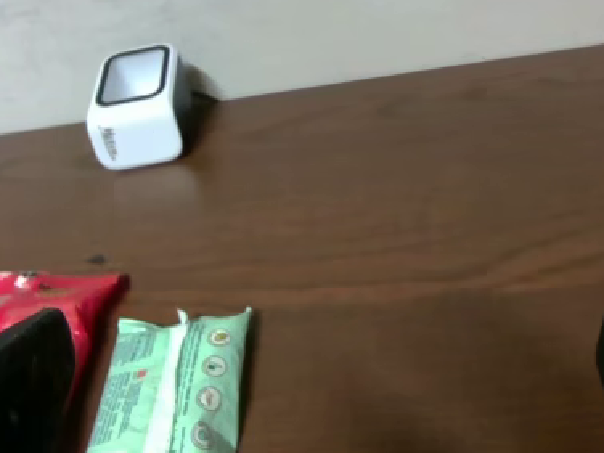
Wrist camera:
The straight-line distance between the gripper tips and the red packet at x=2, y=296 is 33.2 centimetres.
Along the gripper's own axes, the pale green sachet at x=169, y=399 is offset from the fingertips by 7.8 centimetres to the left, 13.8 centimetres down and 11.0 centimetres forward.
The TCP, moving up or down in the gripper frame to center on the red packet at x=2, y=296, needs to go 15.1 centimetres down.
